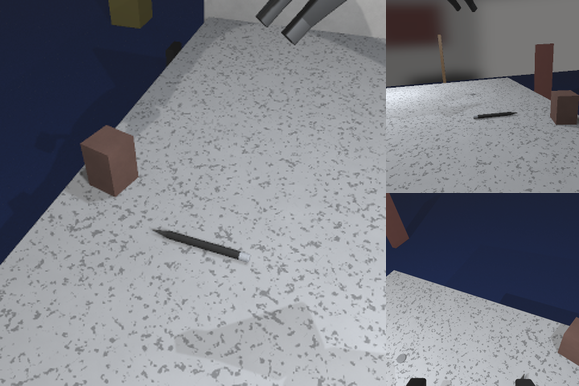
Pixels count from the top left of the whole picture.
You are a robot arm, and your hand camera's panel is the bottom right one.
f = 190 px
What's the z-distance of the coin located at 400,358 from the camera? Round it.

The z-distance from the camera to the coin located at 400,358 is 42 cm.

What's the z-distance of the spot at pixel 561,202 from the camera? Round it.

The z-distance from the camera to the spot at pixel 561,202 is 256 cm.

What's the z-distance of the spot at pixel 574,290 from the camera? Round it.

The z-distance from the camera to the spot at pixel 574,290 is 146 cm.

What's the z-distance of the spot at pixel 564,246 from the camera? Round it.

The z-distance from the camera to the spot at pixel 564,246 is 186 cm.

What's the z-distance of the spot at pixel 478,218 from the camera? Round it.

The z-distance from the camera to the spot at pixel 478,218 is 257 cm.

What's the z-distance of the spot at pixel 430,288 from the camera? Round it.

The z-distance from the camera to the spot at pixel 430,288 is 59 cm.

